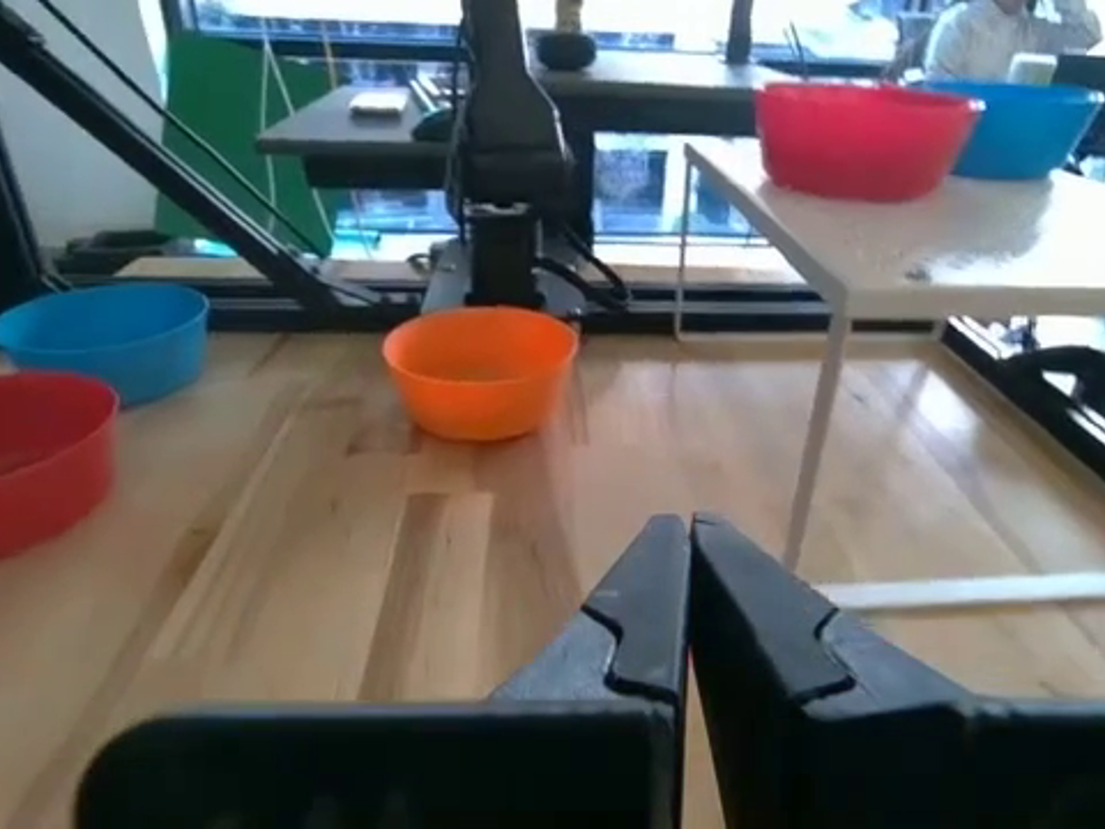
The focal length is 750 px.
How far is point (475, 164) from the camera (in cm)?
53.2
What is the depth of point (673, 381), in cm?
53.7
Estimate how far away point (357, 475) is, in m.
0.41
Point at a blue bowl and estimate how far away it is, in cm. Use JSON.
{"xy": [104, 325], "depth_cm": 51.0}
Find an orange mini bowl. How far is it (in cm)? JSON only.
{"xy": [477, 360], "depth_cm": 51.1}
